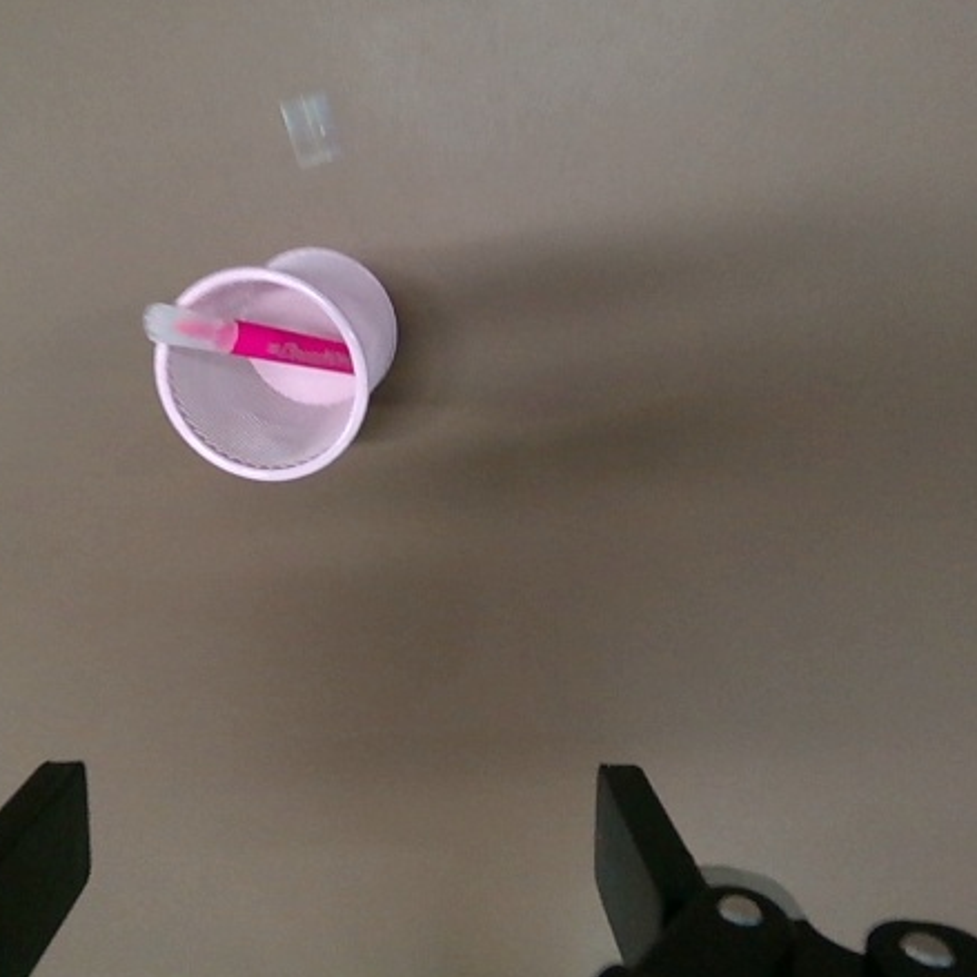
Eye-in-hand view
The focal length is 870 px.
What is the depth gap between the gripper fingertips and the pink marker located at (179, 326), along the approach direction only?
18.1 centimetres
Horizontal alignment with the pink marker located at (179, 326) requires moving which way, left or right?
left
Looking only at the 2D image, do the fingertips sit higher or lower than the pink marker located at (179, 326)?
lower
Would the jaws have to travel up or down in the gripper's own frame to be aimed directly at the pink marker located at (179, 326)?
up
